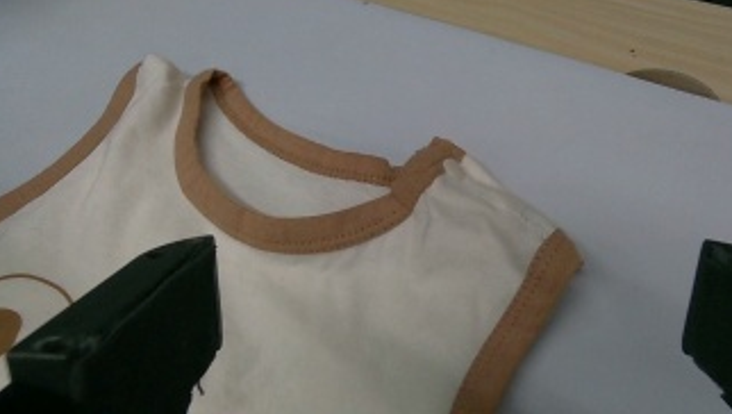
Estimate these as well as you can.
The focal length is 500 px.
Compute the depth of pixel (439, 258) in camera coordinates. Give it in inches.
6.3in
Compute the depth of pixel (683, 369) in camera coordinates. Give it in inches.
5.1in
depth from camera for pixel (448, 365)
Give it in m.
0.141m
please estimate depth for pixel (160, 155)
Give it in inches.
8.3in
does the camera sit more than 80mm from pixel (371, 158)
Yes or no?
yes
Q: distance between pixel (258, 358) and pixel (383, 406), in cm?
4.2cm
